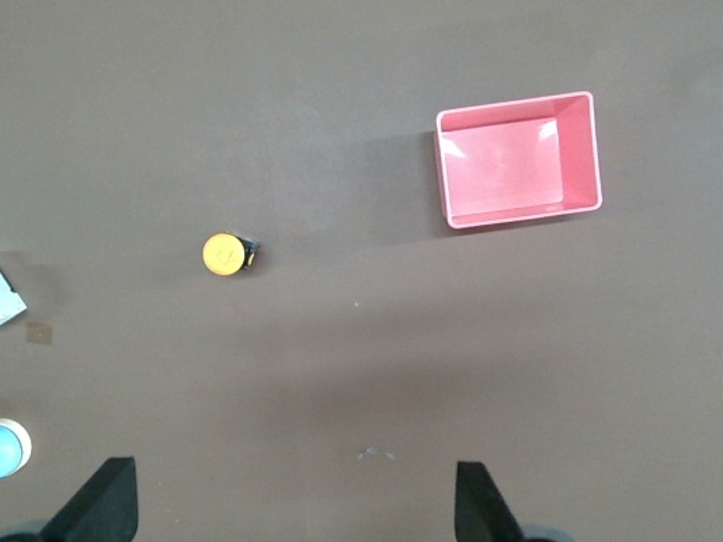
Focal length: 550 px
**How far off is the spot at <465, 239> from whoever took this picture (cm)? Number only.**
58.6

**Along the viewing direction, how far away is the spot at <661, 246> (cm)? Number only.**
59.1

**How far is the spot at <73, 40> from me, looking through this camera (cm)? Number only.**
55.9

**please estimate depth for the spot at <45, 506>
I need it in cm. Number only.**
60.4

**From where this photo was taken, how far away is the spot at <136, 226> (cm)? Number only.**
57.8

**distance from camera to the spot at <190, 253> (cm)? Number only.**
58.2

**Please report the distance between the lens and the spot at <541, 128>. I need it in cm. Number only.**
57.6

